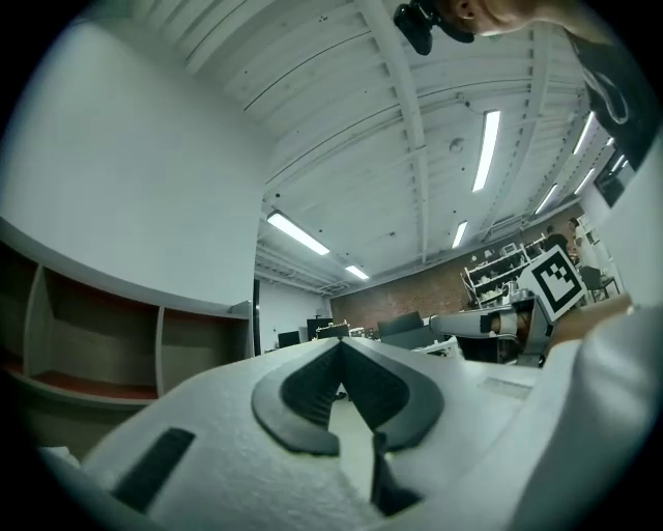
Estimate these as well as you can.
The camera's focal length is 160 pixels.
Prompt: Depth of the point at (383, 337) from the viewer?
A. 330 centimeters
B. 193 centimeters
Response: B. 193 centimeters

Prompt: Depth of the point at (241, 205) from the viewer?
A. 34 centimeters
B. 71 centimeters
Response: B. 71 centimeters

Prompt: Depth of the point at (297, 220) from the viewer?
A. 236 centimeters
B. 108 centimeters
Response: A. 236 centimeters

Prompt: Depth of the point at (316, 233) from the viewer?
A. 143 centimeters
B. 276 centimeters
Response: B. 276 centimeters

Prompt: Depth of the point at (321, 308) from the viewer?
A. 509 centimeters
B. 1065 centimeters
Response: A. 509 centimeters

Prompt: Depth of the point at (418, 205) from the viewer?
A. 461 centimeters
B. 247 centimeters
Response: B. 247 centimeters

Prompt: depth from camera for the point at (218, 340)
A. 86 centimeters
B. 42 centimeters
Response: B. 42 centimeters

